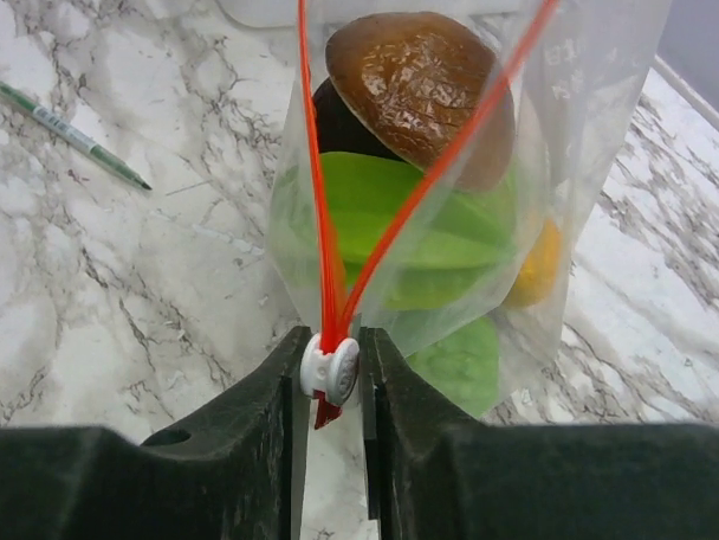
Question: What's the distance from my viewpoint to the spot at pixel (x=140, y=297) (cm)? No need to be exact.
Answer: 29 cm

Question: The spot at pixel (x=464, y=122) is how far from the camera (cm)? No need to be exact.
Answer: 16 cm

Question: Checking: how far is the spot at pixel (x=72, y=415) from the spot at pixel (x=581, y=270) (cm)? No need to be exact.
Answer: 35 cm

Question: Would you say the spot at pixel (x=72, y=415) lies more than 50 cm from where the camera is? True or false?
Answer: false

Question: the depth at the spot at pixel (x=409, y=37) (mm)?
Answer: 169 mm

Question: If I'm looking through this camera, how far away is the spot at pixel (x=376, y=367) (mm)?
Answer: 108 mm

